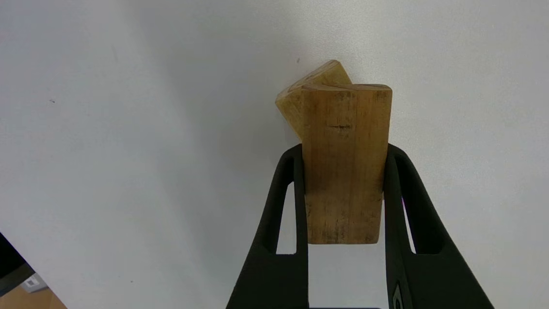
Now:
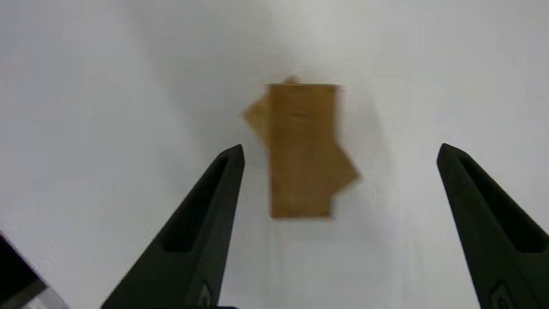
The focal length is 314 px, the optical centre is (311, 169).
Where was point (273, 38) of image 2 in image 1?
[312, 9]
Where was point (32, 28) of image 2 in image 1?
out of view
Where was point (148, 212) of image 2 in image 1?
[152, 199]
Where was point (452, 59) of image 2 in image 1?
[513, 52]
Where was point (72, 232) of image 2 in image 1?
[66, 215]
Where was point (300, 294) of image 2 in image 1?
[313, 297]
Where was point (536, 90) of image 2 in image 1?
out of view
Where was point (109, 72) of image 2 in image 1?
[116, 34]
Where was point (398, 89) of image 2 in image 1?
[448, 81]
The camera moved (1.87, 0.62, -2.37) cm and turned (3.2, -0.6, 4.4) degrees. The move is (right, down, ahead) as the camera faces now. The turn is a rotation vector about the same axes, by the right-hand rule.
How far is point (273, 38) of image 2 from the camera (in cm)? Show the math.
Same point in image 1: (312, 9)
Lens distortion: small
Corrected for the turn = (312, 9) rotated by (-3.2, 0.6, -4.4) degrees = (304, 31)
Parallax in x = 304 - 273 = 31 px
Pixels from centre = 304 - 311 = -7 px
Depth = (focal length * move right - pixels from centre * move ahead) / parallax = (314 * 1.87 - (-7) * (-2.37)) / 31 = (587.18 - 16.59) / 31 = 570.59 / 31 = 18.4 cm
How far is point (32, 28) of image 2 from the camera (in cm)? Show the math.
Same point in image 1: out of view, so can't triangulate
Depth by eye ≈ 16.9 cm
